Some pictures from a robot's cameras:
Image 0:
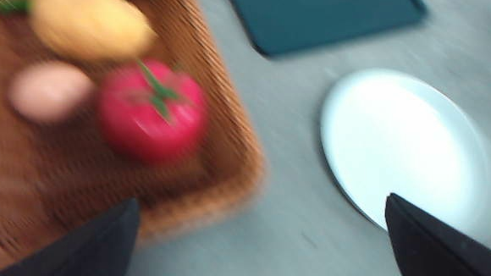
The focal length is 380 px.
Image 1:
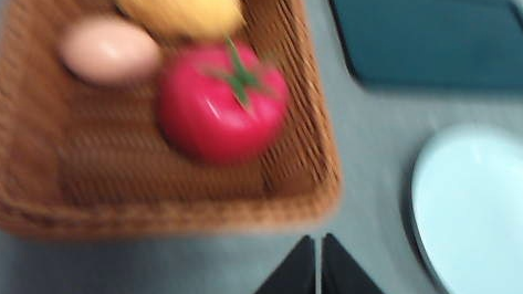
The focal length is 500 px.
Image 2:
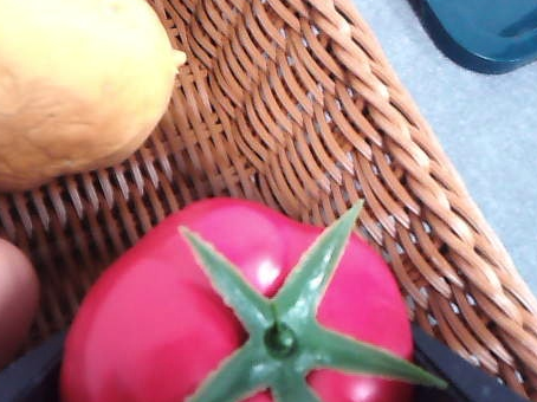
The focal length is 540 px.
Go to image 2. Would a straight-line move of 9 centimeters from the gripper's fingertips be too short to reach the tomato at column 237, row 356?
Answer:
no
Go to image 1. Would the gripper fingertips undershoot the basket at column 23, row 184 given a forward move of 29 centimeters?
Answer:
no
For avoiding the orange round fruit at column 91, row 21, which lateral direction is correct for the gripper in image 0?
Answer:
right
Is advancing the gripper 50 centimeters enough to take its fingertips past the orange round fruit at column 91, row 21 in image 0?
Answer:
yes
